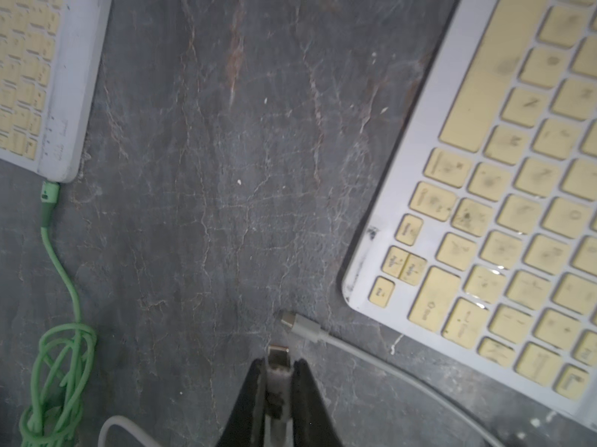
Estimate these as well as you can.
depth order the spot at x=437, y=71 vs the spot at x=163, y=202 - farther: the spot at x=163, y=202
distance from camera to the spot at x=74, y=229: 17.0 cm
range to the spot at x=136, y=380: 16.6 cm
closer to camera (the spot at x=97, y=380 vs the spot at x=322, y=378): the spot at x=322, y=378
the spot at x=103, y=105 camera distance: 16.2 cm
